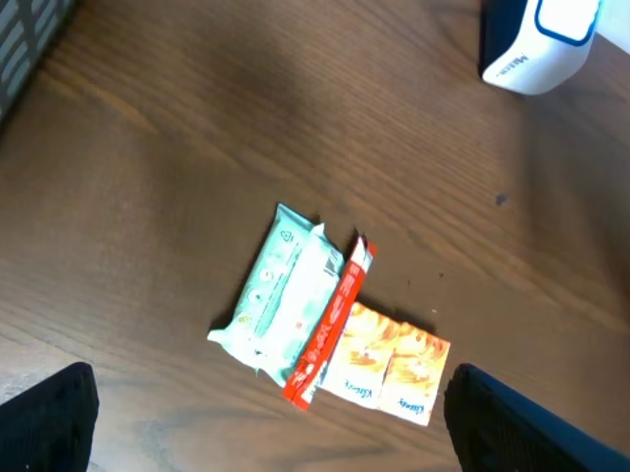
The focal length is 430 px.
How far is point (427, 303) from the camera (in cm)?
40.2
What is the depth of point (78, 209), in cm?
31.6
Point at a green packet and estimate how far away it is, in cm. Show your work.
Pixel: (295, 274)
Edges: (245, 363), (319, 225)
Apparent span = √((319 - 245)² + (363 - 225)²) = 157 px
Actual span ≈ 12.8 cm
Depth = focal length · actual span / apparent span = 430 · 12.8 / 157 = 35.1 cm
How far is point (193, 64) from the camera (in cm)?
35.6
